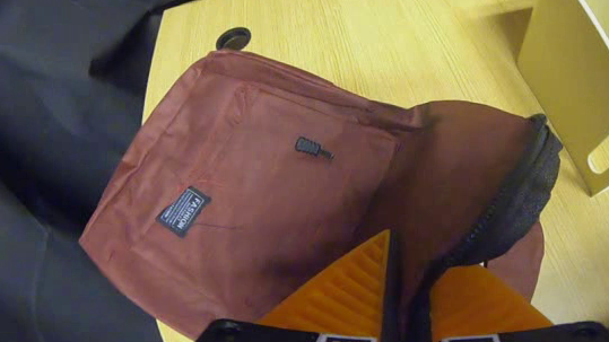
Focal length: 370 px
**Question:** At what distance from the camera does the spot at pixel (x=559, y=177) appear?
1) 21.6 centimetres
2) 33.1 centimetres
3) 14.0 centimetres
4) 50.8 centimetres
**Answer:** 2) 33.1 centimetres

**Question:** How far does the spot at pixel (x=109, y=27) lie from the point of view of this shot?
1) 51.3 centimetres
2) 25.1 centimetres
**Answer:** 1) 51.3 centimetres

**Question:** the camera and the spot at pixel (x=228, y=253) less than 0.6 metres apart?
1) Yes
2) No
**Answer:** 1) Yes

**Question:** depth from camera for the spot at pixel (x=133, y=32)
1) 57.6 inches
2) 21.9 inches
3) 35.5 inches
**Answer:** 2) 21.9 inches

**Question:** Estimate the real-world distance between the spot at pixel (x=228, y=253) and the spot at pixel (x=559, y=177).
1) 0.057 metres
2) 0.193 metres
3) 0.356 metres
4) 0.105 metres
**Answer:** 3) 0.356 metres

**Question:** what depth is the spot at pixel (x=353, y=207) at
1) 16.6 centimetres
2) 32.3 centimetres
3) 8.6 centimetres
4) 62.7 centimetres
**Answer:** 2) 32.3 centimetres

